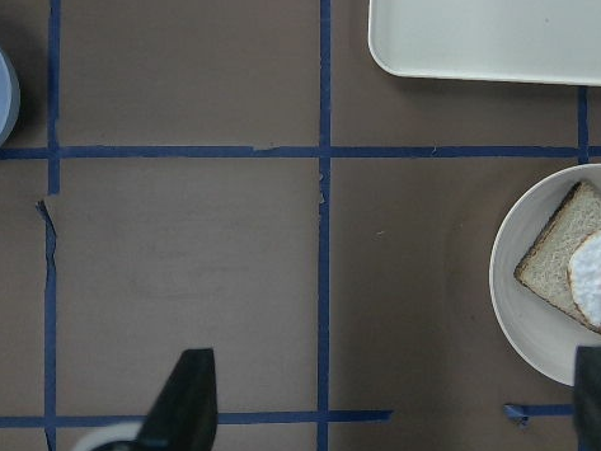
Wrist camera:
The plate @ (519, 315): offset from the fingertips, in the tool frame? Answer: right 14.2 cm, down 13.0 cm, forward 35.8 cm
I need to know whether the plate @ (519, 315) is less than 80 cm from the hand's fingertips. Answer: yes
